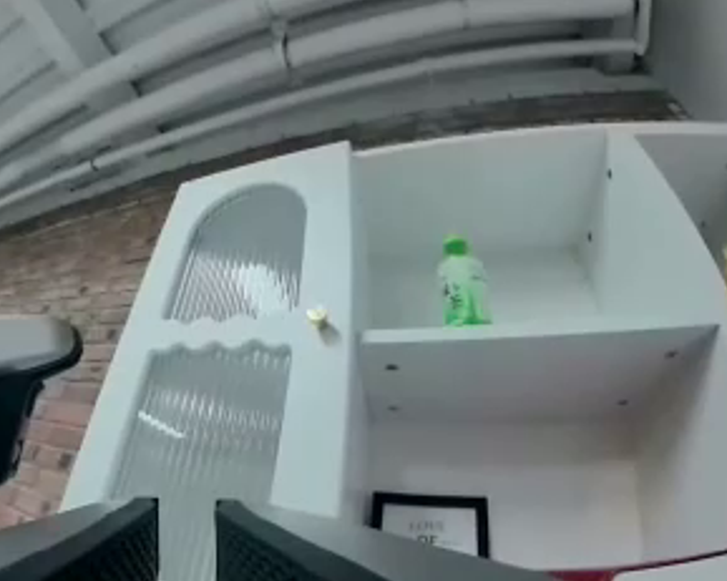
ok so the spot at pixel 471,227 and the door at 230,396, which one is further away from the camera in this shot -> The spot at pixel 471,227 is farther.
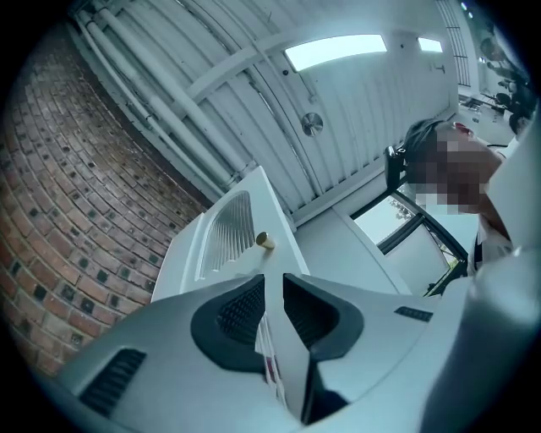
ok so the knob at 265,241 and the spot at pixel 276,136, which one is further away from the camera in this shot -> The spot at pixel 276,136 is farther.
